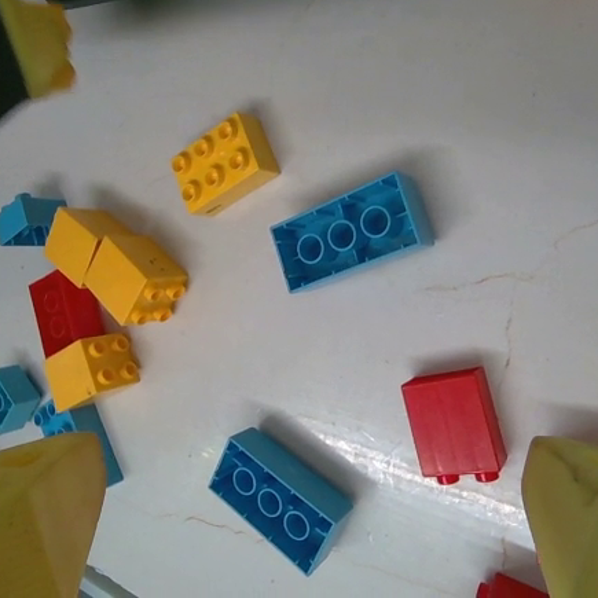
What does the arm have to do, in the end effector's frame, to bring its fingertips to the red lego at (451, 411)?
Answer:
right: 55 mm; down: 74 mm; forward: 96 mm
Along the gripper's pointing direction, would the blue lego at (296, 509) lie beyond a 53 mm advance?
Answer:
yes
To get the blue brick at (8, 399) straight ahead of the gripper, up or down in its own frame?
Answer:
down
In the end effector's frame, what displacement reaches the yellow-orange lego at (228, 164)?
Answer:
left: 40 mm; up: 1 mm; forward: 182 mm
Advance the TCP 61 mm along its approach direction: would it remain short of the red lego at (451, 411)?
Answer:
yes
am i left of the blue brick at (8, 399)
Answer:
no
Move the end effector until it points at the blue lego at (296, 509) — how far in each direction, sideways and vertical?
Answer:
left: 7 mm; down: 134 mm
